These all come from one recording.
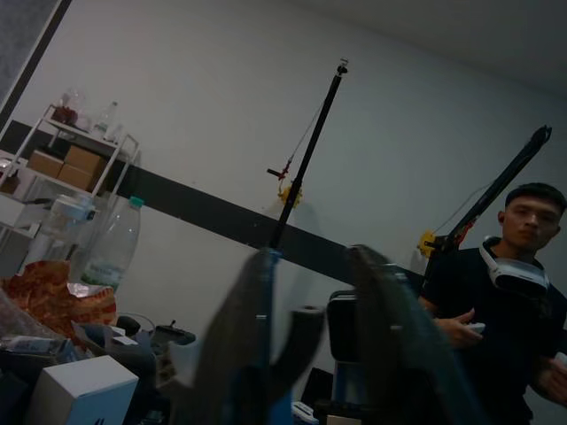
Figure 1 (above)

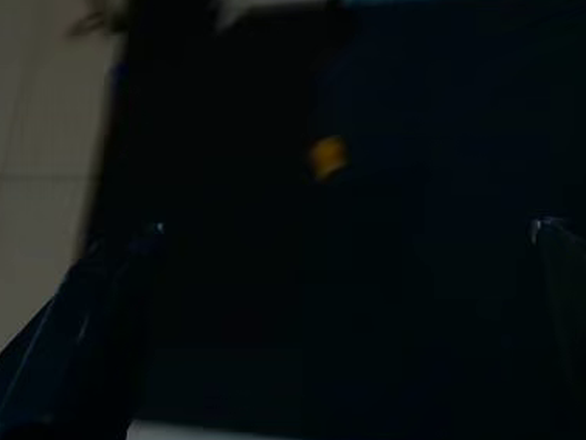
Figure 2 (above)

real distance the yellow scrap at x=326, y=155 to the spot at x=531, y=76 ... 27.5 centimetres.
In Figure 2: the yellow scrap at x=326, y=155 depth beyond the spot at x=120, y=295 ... 72.5 centimetres.
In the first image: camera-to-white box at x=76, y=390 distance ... 27.9 centimetres.
